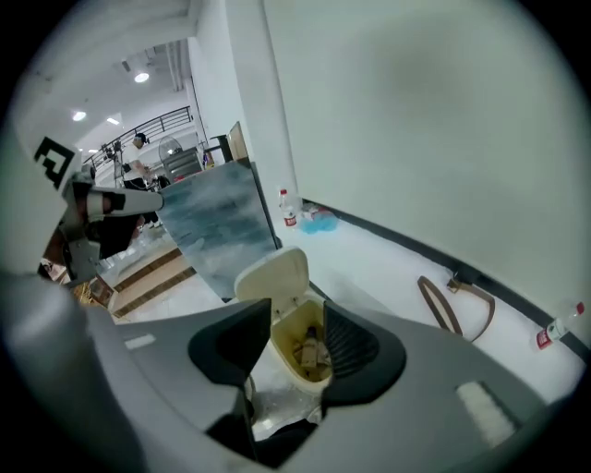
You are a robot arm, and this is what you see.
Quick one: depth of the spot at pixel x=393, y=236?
0.545 m

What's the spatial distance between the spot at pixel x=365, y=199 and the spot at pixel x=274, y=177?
0.488 m

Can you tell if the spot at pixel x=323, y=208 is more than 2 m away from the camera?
No

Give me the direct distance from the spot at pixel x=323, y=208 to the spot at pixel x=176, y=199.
0.774 m

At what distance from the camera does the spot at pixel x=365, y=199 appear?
0.497 m

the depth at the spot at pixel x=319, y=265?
0.564 m

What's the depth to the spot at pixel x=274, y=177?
0.739 m

